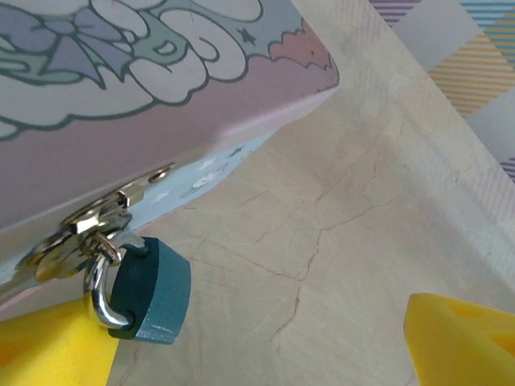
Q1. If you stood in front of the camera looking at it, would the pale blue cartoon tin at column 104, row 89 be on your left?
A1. No.

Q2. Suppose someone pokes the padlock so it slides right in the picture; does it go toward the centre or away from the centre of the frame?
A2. Toward the centre.

